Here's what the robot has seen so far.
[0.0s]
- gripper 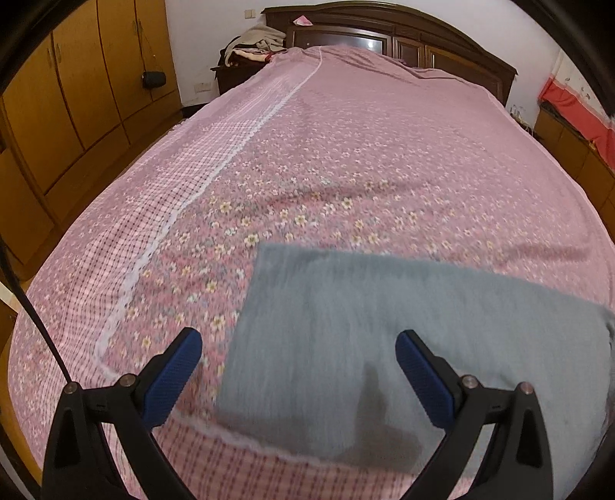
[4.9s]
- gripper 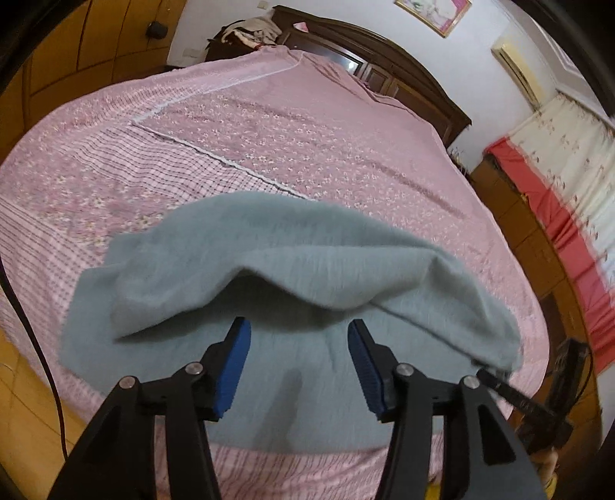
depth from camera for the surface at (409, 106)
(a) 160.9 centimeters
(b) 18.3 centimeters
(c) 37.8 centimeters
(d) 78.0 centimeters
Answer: a
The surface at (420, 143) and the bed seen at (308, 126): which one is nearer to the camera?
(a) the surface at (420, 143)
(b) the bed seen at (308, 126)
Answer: b
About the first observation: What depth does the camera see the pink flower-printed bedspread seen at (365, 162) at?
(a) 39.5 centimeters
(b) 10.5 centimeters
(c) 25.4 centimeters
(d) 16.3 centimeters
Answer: c
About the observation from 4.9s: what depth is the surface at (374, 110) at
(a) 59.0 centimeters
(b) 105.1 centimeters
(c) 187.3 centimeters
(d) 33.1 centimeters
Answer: b
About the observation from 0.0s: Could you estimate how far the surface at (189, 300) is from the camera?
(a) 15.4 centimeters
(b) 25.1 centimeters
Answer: a
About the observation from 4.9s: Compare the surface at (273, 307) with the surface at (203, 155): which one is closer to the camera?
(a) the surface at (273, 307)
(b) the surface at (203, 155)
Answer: a
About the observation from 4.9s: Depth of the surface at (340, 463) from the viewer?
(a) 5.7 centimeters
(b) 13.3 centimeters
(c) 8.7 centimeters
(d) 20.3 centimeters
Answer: b
